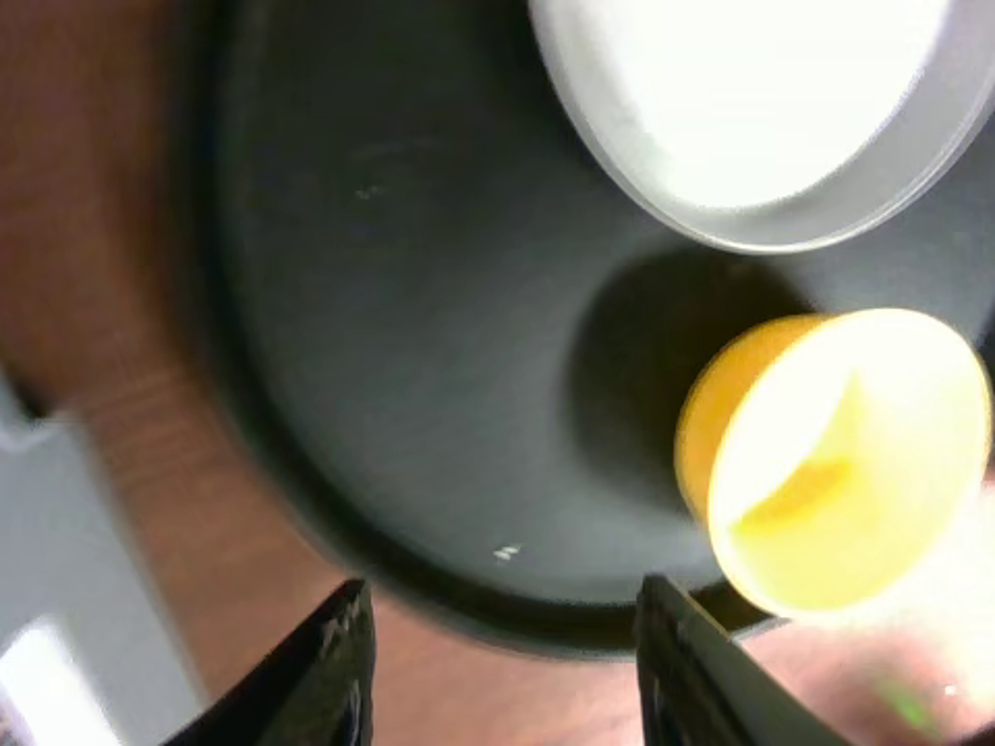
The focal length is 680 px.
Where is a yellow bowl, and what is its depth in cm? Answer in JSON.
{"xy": [834, 436], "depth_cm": 29.4}
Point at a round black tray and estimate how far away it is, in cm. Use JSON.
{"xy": [465, 322], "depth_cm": 23.8}
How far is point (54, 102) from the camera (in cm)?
18.9
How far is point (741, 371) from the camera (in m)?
0.253
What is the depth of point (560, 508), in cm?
27.1
